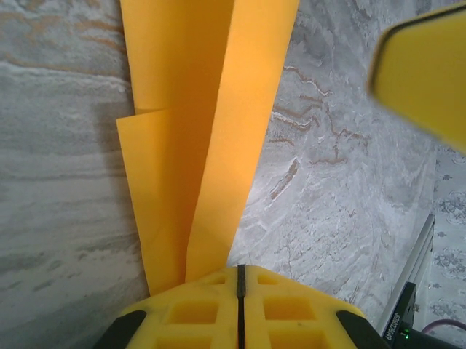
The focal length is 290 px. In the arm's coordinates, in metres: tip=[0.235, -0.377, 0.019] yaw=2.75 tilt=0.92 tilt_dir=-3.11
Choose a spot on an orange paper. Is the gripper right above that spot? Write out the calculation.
Orange paper: at (189, 145)
Going straight down, the gripper lands at: (224, 275)
Error right in the picture ~ -0.022 m
Error up in the picture ~ 0.045 m
Picture right, in the arm's axes = (cos(yaw), sin(yaw)) = (cos(2.75), sin(2.75)) = (-0.924, 0.382)
Picture up, in the arm's axes = (-sin(yaw), cos(yaw)) = (-0.382, -0.924)
Move = error right * picture right + error up * picture up = -0.022 * (-0.924, 0.382) + 0.045 * (-0.382, -0.924) = (0.003, -0.050) m
Goal = tip + move = (0.235, -0.377) + (0.003, -0.050) = (0.238, -0.427) m
Length of the move = sqrt(0.003**2 + (-0.050)**2) = 0.050 m
Lined up (within 0.02 m)? 0.050 >= 0.02, so no
